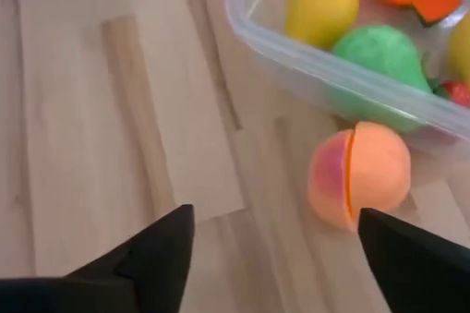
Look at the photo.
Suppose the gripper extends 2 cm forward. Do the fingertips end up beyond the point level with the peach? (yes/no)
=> no
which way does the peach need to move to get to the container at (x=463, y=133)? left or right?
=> right
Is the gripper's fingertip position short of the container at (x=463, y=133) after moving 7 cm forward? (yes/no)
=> no
